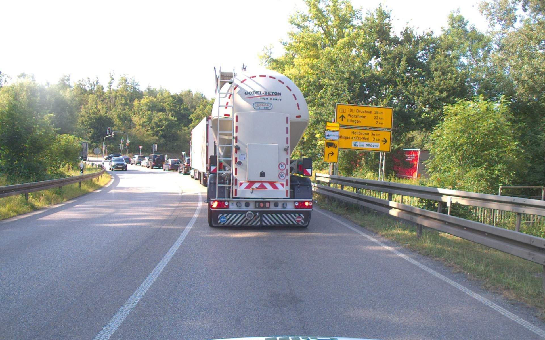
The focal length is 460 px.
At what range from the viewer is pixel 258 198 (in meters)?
12.8

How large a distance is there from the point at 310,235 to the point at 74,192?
14119 millimetres

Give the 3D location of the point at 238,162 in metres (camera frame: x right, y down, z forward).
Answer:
(-0.91, -0.10, 10.86)

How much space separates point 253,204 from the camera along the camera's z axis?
10676 mm

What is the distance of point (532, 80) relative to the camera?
31.8m

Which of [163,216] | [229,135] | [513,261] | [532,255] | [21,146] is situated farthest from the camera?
[21,146]

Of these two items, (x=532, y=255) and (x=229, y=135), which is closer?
(x=532, y=255)

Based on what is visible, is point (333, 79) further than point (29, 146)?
Yes

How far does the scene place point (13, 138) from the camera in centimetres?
2057

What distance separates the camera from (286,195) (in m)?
13.1

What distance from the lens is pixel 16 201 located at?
14.1 metres

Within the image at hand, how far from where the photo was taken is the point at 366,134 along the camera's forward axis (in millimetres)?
21613

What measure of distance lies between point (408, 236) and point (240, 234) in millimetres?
3644

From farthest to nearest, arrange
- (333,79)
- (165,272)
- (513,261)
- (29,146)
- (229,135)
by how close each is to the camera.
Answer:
1. (333,79)
2. (29,146)
3. (229,135)
4. (513,261)
5. (165,272)

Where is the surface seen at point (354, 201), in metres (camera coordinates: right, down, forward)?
(2.47, 1.04, 14.51)

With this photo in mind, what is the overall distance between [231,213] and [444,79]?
73.0ft

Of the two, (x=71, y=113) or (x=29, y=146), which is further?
(x=71, y=113)

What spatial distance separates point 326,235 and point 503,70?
3502 centimetres

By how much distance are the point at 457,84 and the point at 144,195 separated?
1914 centimetres

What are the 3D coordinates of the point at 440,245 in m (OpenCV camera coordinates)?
(3.09, 1.42, 8.65)

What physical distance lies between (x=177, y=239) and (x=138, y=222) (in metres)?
2.78

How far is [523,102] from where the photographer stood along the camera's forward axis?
112 ft

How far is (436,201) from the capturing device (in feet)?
40.0
